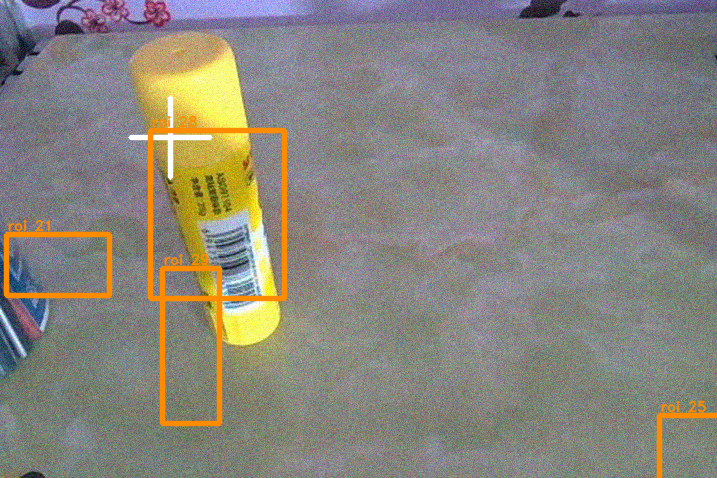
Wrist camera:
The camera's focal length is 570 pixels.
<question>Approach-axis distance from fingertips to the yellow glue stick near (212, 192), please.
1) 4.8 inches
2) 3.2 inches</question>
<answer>2</answer>
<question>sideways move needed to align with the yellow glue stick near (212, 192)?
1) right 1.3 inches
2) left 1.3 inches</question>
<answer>2</answer>
